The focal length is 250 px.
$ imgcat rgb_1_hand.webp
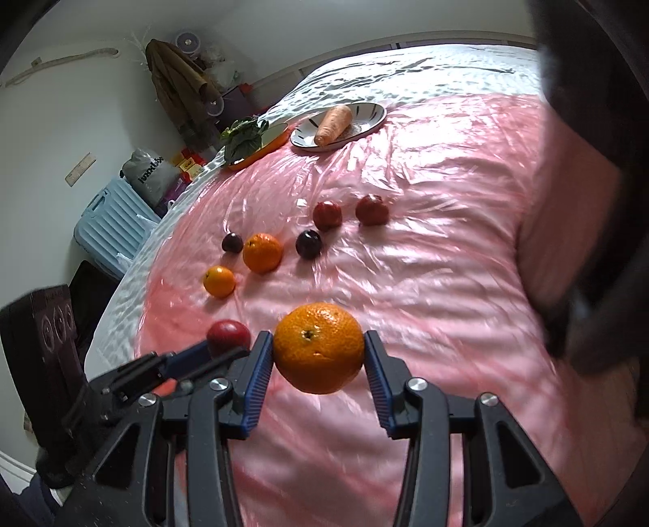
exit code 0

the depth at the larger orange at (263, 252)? approximately 264 mm
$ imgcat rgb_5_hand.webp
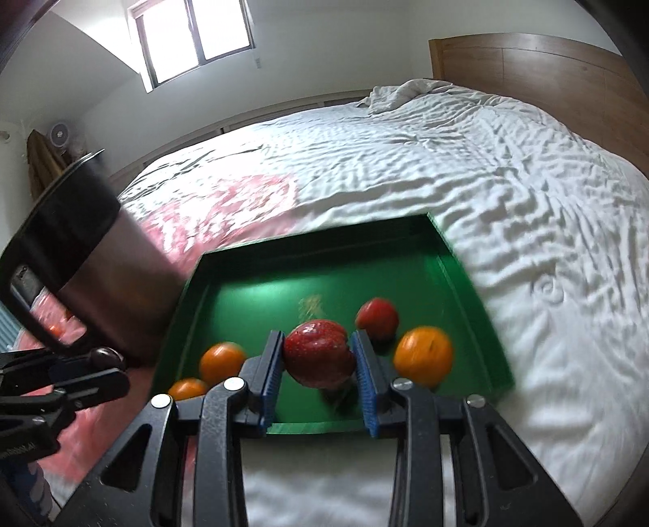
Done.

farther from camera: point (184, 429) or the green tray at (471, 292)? the green tray at (471, 292)
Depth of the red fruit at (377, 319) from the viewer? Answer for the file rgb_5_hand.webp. approximately 195 mm
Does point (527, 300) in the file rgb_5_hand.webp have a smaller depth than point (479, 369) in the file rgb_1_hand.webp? nope
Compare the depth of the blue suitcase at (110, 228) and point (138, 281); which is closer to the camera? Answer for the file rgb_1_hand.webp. point (138, 281)
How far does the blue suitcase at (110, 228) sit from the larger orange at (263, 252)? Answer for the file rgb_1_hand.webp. approximately 1379 mm
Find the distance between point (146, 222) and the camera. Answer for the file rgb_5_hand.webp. approximately 515 mm
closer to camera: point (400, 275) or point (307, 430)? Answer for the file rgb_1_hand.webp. point (307, 430)
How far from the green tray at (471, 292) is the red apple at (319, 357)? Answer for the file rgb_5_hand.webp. approximately 164 mm
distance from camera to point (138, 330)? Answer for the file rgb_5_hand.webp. approximately 217 mm
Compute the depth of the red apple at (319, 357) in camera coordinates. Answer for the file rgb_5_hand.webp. approximately 101 mm
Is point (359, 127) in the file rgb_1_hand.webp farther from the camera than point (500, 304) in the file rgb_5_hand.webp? yep
